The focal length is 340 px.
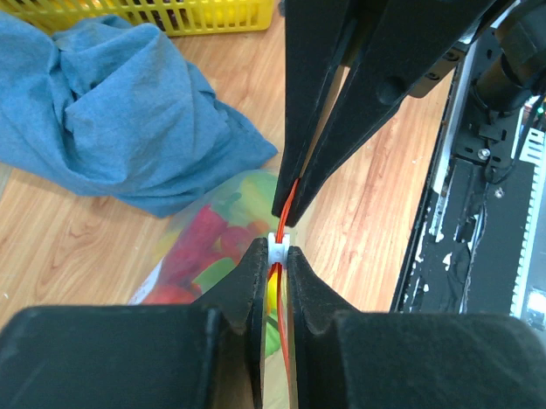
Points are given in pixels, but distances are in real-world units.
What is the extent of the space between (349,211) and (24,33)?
36.0cm

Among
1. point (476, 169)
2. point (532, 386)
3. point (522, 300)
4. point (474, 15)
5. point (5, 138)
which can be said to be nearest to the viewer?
point (532, 386)

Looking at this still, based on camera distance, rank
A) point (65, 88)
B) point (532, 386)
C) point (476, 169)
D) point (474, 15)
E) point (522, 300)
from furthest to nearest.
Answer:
point (476, 169) > point (522, 300) > point (65, 88) > point (474, 15) > point (532, 386)

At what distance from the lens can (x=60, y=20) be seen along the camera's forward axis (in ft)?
1.331

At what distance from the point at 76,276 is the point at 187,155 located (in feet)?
0.625

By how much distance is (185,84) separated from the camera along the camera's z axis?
352mm

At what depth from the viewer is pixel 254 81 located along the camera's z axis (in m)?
0.447

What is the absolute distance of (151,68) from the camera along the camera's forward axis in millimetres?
308

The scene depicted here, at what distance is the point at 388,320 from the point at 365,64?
0.085 metres

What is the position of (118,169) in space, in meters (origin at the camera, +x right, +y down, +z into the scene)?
(-0.142, -0.033, 0.316)

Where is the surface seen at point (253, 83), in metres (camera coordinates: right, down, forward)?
(-0.025, -0.158, 0.447)

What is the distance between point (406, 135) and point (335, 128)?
0.352 m

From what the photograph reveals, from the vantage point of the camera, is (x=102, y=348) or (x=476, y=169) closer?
(x=102, y=348)

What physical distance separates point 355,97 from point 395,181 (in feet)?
1.091

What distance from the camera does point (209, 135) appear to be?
382 mm

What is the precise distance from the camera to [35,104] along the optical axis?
0.318 meters

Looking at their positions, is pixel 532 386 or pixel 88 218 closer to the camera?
pixel 532 386

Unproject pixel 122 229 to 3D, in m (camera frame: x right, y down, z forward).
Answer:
(-0.176, 0.029, 0.401)

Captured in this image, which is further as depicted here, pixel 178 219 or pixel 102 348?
pixel 178 219

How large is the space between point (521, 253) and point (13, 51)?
564mm

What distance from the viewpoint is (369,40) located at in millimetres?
94

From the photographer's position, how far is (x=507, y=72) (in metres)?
0.379

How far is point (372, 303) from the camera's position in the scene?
381mm
